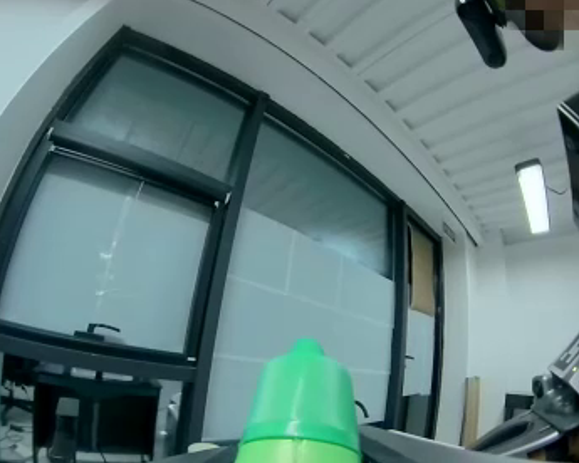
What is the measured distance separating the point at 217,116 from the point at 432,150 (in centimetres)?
180.9

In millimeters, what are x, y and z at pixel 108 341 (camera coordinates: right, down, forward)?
(-709, 385, 788)

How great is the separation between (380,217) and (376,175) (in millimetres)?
371

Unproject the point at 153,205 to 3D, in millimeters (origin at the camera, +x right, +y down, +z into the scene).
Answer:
(-606, -139, 1094)

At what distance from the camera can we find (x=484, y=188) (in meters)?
2.39

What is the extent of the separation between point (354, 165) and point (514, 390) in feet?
10.00

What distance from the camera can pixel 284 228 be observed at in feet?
4.98

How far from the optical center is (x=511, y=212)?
256.6 cm

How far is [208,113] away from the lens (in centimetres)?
147.9

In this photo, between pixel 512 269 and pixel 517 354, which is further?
pixel 512 269

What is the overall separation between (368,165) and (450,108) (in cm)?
78.5

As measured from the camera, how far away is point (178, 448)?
0.76 m

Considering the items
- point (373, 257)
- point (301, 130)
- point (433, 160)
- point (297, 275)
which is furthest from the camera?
point (433, 160)

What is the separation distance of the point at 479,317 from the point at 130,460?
11.281 ft

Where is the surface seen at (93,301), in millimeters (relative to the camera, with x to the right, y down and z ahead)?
(-772, 229, 821)

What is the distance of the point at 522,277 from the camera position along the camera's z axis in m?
2.49

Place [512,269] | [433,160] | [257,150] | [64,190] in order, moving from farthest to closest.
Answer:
[512,269] > [433,160] > [257,150] > [64,190]

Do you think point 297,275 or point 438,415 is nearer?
point 297,275

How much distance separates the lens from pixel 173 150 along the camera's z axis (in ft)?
4.14

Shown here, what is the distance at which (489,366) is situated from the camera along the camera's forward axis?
2254 mm

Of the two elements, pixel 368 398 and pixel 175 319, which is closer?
pixel 175 319

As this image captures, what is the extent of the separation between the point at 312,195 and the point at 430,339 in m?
1.91

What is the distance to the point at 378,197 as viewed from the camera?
7.738 feet
